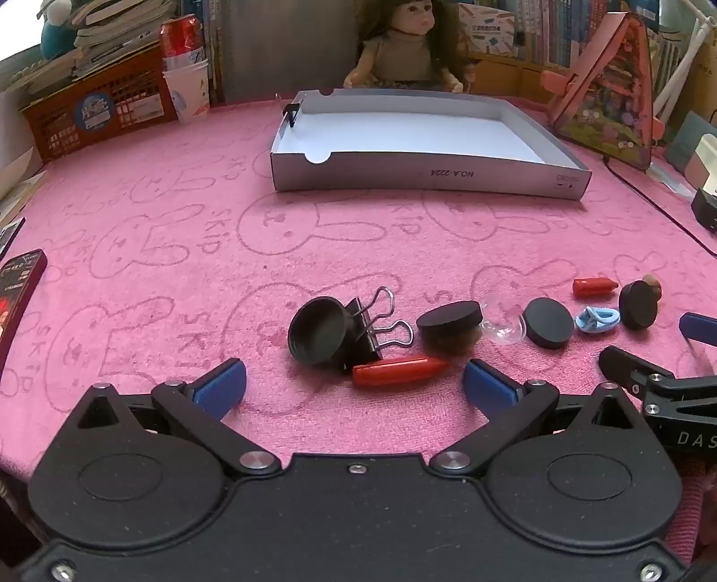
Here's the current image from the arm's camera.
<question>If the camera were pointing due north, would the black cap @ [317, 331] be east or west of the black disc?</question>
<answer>west</answer>
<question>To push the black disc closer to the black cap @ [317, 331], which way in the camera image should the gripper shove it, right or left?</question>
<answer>left</answer>
